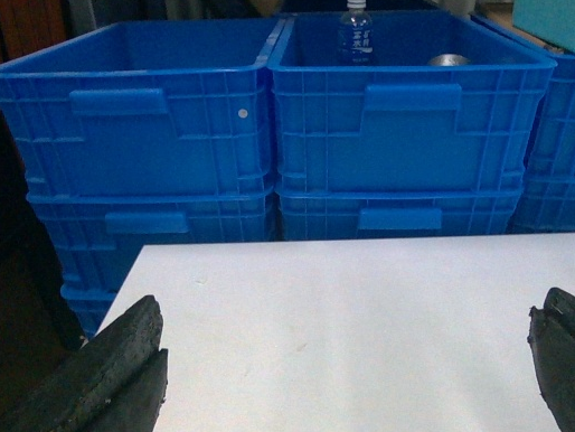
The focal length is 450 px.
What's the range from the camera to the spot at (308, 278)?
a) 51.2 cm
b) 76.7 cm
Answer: a
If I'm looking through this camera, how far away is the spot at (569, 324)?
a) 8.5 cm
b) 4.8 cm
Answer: a
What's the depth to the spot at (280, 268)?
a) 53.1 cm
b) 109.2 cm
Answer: a
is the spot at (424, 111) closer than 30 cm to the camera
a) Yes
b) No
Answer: b
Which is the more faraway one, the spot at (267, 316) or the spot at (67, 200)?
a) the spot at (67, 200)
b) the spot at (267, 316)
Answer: a
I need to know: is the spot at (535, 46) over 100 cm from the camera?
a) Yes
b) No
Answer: b
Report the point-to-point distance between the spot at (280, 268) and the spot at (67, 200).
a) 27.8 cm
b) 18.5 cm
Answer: a
